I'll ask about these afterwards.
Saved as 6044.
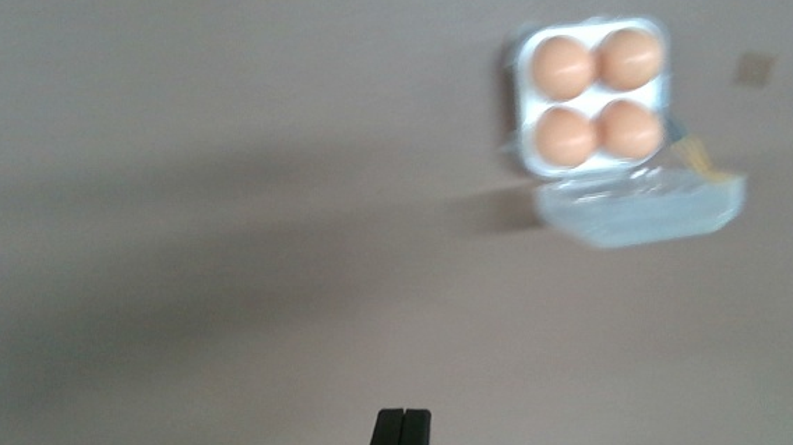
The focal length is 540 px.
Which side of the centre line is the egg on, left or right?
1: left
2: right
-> 2
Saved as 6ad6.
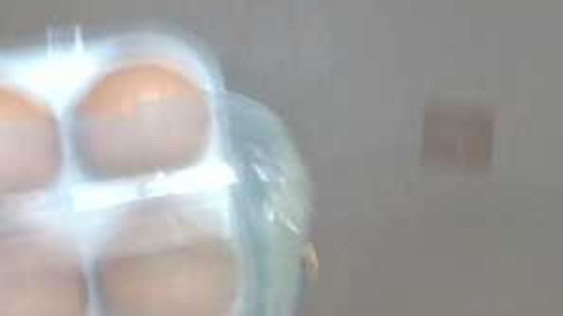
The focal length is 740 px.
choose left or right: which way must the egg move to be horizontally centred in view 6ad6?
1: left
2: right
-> 2
